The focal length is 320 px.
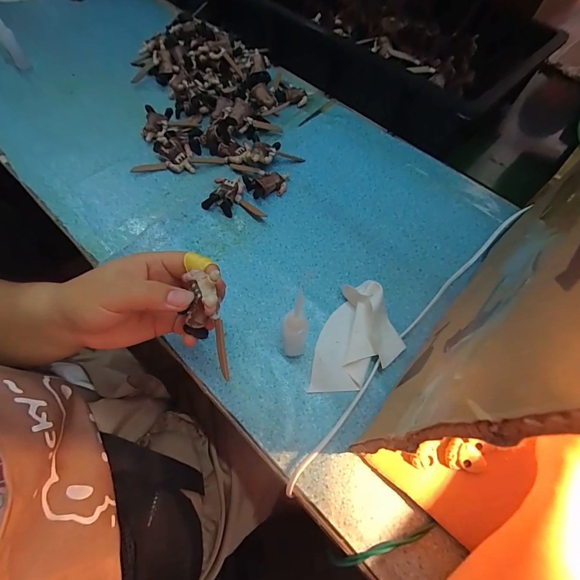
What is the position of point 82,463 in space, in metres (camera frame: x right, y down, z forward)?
(-0.168, 0.140, 0.260)

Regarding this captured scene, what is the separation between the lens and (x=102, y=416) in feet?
1.172

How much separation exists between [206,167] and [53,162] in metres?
0.208

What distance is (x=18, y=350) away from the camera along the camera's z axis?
273mm

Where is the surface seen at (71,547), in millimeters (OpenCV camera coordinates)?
(-144, 169, 211)

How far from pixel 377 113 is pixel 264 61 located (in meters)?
0.197

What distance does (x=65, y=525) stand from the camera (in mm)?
217

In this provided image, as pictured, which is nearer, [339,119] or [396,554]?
[396,554]

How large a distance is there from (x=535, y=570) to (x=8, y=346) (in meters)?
0.404

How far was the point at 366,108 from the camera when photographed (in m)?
0.508

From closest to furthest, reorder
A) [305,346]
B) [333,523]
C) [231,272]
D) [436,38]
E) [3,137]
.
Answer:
1. [333,523]
2. [305,346]
3. [231,272]
4. [3,137]
5. [436,38]

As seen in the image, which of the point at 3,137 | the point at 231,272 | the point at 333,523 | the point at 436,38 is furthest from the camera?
the point at 436,38

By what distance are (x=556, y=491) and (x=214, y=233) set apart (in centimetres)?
37.9

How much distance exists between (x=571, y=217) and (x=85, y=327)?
48.9cm

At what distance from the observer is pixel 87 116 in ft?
1.614

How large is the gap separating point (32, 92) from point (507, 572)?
0.778 m

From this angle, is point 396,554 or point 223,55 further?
point 223,55

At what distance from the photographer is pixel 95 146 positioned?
0.454 meters

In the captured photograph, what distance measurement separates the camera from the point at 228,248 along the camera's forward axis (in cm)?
37.6

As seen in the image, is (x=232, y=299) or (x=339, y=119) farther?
(x=339, y=119)

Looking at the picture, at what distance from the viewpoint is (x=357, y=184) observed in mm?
435

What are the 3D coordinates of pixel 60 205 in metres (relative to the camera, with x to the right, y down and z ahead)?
(-0.283, -0.104, 0.395)

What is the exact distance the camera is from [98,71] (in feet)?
1.887
